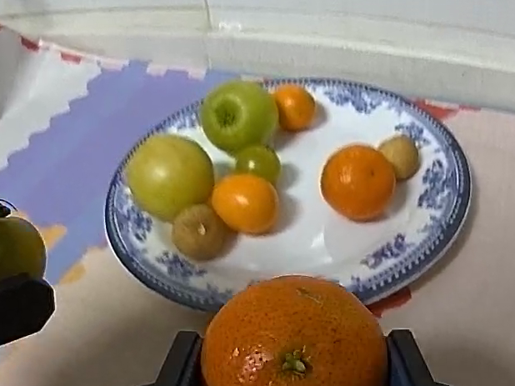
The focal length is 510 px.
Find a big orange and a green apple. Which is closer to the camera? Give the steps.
Big orange: at (292, 352), depth ≈ 9.6 cm
Green apple: at (237, 115), depth ≈ 31.5 cm
Depths: 9.6 < 31.5
Closer: big orange
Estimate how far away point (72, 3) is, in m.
0.458
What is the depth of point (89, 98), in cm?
43.5
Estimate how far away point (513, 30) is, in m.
0.317
